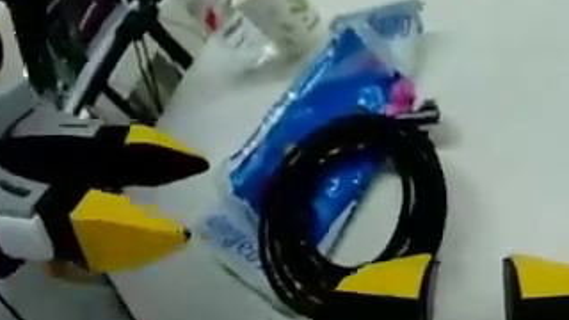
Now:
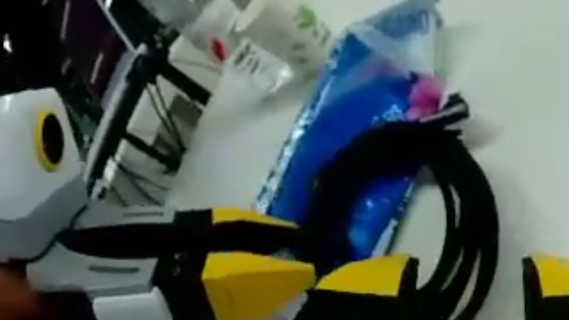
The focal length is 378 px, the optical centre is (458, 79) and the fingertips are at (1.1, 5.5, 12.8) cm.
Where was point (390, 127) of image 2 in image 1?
[364, 117]
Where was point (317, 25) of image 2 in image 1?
[308, 11]
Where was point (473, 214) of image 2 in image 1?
[426, 205]
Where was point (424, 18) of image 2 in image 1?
[406, 22]
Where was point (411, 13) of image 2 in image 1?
[396, 14]
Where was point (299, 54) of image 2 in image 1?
[287, 35]
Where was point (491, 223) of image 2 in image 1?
[441, 214]
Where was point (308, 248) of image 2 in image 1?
[273, 215]
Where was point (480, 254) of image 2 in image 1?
[428, 243]
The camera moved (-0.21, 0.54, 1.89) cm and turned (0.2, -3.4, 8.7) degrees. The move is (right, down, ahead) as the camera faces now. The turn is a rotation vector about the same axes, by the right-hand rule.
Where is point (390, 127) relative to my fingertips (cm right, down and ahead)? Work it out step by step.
Same point in image 1: (364, 117)
Lens distortion: small
Corrected for the turn = (364, 117) rotated by (-0.2, 3.4, -8.7) degrees = (394, 130)
Shift in x = 394 - 390 = 4 px, too small to triangulate
Depth ≈ 17.9 cm
Right of the camera = (x - centre x) × depth / focal length = (390 - 458) × 17.9 / 378 = -3.2 cm
Down from the camera = (y - centre y) × depth / focal length = (127 - 79) × 17.9 / 378 = 2.3 cm
Offset = (right, down, depth) - fingertips = (-3.2, 2.3, 17.9) - (1.1, 5.5, 12.8) = (-4.3, -3.2, 5.1) cm
Would the fingertips close on that exact spot? no
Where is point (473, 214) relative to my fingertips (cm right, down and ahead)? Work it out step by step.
Same point in image 1: (426, 205)
Lens distortion: small
Corrected for the turn = (426, 205) rotated by (-0.2, 3.4, -8.7) degrees = (468, 208)
Shift in y = 208 - 214 = -6 px, too small to triangulate
Depth ≈ 14.0 cm
Right of the camera ≈ 0.6 cm
Down from the camera ≈ 5.2 cm
Offset = (right, down, depth) - fingertips = (0.6, 5.2, 14.0) - (1.1, 5.5, 12.8) = (-0.5, -0.3, 1.2) cm
Would the fingertips close on that exact spot? maybe
